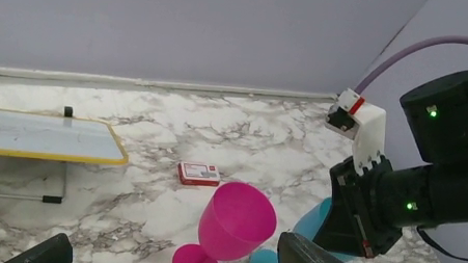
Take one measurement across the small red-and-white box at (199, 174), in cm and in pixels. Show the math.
True size ≈ 7.3 cm
Edges: (178, 173), (219, 175)
Apparent size = √((219 − 178)² + (175 − 173)²) = 41 px
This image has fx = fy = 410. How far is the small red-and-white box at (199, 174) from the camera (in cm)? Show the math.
Distance from the camera = focal length × true size / apparent size = 410 × 7.3 / 41 = 73.0 cm
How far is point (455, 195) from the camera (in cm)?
34.0
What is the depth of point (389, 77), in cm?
95.9
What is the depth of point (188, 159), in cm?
72.5
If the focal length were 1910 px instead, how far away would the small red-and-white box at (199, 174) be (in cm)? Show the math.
Distance from the camera = focal length × true size / apparent size = 1910 × 7.3 / 41 = 340.1 cm
